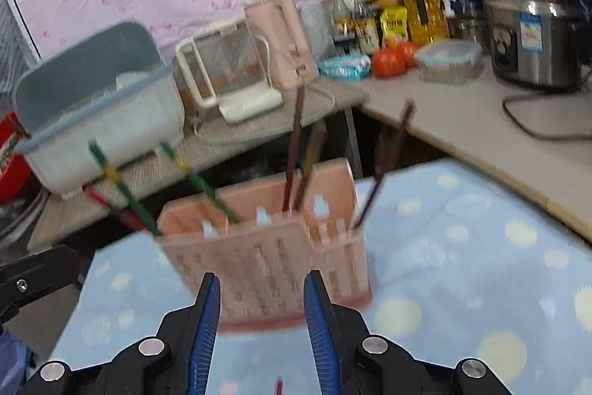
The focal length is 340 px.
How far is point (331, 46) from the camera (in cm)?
97.5
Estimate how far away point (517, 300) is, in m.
0.261
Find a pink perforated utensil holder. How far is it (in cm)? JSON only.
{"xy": [260, 258], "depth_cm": 29.0}
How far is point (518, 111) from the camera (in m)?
0.474
